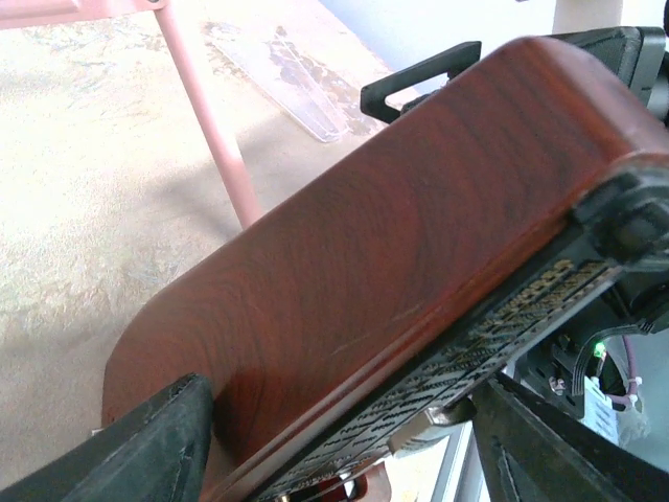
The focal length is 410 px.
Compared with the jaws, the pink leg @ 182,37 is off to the left.
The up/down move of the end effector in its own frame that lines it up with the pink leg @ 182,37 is 3.1 inches up.
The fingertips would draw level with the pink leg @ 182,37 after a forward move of 4.0 inches.
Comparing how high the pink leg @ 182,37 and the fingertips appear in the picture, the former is higher.
